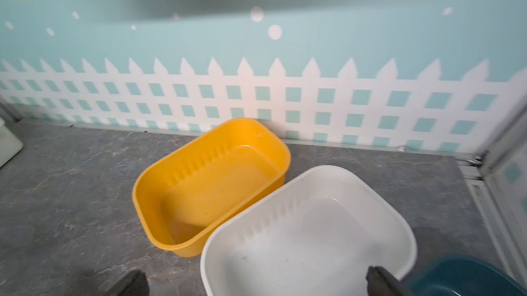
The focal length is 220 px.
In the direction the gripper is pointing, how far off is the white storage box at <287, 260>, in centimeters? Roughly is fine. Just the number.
17

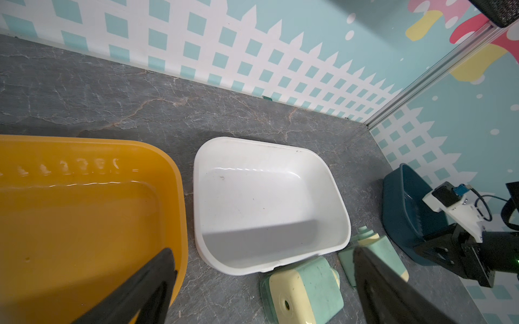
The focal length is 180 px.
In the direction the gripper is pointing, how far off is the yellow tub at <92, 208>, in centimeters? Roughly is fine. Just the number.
9

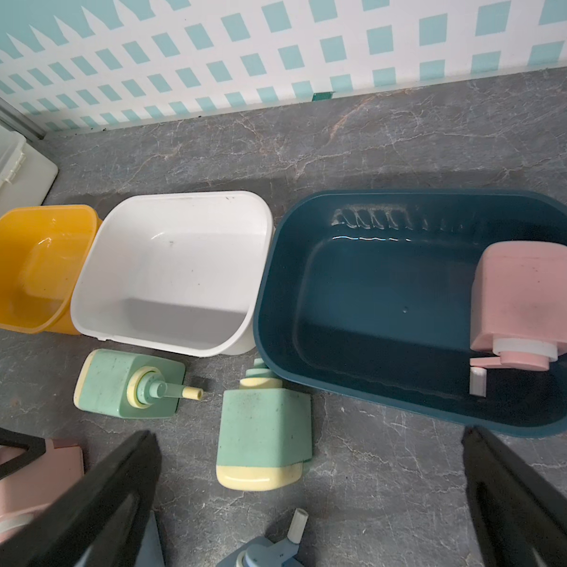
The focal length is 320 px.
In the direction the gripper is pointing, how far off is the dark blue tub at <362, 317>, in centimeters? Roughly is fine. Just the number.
20

